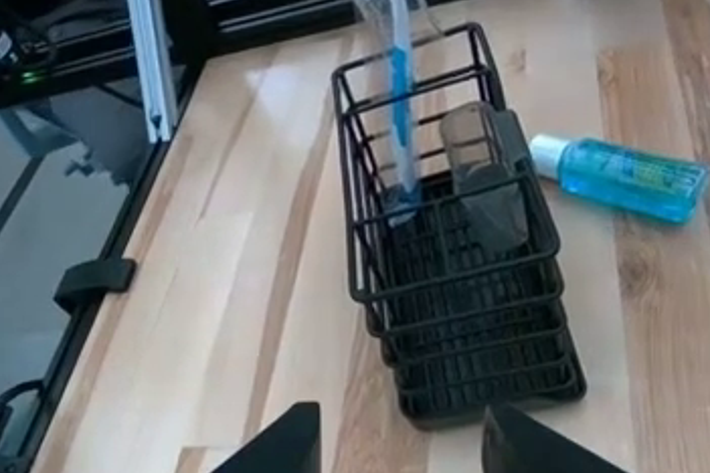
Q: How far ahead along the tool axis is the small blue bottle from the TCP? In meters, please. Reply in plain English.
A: Moving straight along its axis, the tool tip reaches the level of the small blue bottle after 0.229 m.
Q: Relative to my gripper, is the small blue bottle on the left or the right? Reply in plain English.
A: With respect to the fingers, the small blue bottle is located on the right.
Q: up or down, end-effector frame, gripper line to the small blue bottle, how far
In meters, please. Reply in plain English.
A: In the wrist view, the vertical jog that puts the tool tip in line with the small blue bottle is 0.004 m up.
